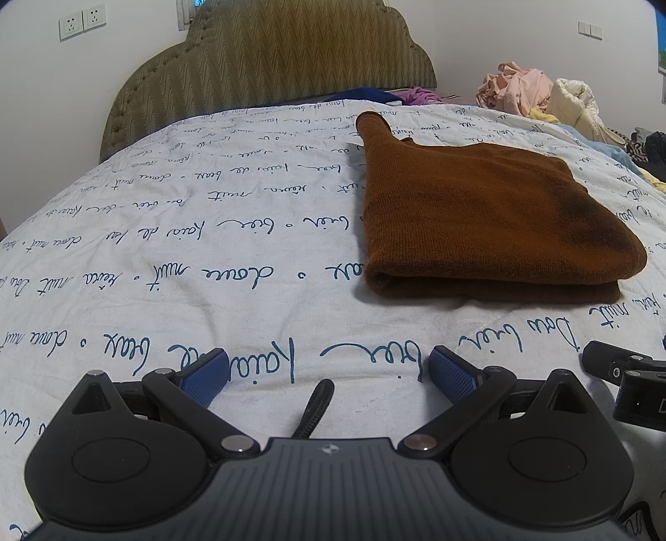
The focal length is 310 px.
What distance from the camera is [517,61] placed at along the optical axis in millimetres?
1419

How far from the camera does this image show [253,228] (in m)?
0.246

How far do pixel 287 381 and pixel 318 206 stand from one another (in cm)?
17.3

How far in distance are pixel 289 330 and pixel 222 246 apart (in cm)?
10.3

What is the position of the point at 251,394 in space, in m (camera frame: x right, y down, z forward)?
(-0.036, 0.054, 0.135)

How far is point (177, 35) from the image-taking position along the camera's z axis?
2.528 feet

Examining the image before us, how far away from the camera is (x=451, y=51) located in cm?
169.1

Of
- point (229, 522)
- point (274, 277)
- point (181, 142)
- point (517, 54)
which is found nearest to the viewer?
point (229, 522)

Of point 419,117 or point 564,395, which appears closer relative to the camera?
point 564,395

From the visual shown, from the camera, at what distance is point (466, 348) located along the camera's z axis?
14.9 centimetres

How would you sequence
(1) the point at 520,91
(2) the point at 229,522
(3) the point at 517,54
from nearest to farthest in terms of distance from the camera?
(2) the point at 229,522 < (1) the point at 520,91 < (3) the point at 517,54

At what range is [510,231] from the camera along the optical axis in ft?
0.585

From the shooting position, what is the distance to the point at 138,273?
0.202 meters

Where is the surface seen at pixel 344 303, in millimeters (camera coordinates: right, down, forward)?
(8, 14, 174)

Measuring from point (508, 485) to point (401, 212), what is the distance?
173mm

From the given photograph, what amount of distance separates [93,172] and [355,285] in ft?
2.124

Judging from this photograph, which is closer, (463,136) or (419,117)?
(463,136)

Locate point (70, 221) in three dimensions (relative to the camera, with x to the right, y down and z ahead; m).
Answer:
(-0.310, -0.068, 0.274)

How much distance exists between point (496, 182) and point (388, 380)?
18.9cm

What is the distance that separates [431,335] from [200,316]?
129mm

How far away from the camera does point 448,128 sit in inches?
19.67

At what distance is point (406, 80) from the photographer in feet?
5.521

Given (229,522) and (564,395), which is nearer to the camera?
(229,522)
